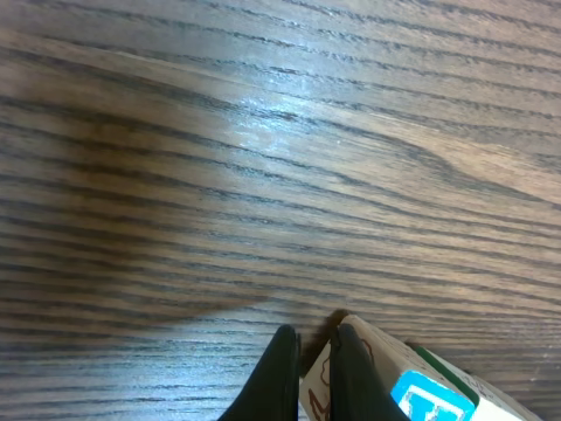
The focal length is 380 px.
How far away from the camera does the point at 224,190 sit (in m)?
0.10

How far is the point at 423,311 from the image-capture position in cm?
12.6

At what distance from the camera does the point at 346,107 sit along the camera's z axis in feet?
0.35

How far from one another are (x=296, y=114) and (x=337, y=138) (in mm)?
14

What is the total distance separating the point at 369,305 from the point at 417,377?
1.20 inches

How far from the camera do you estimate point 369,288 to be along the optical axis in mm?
119

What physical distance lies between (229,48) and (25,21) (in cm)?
4.4

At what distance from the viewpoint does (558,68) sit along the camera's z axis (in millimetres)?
122

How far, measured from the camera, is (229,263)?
107mm

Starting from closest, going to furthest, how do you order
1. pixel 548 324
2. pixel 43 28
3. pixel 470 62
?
1. pixel 43 28
2. pixel 470 62
3. pixel 548 324

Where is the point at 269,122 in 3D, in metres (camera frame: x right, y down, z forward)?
(-0.003, -0.024, 0.102)

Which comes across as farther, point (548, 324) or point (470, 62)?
point (548, 324)

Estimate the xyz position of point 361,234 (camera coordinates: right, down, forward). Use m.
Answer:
(0.025, 0.007, 0.115)

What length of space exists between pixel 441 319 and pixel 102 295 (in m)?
0.11

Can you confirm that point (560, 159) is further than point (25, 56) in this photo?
Yes

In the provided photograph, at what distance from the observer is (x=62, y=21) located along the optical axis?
87 mm

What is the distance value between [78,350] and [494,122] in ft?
0.46

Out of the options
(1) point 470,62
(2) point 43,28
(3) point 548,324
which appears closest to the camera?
(2) point 43,28

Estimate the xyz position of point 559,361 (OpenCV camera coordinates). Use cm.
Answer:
(11.7, 6.3, 14.9)

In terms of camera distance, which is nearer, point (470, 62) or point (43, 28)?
point (43, 28)

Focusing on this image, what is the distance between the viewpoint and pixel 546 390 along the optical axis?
0.491 feet

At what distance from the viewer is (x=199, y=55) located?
0.312 feet

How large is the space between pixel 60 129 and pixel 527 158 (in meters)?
0.14
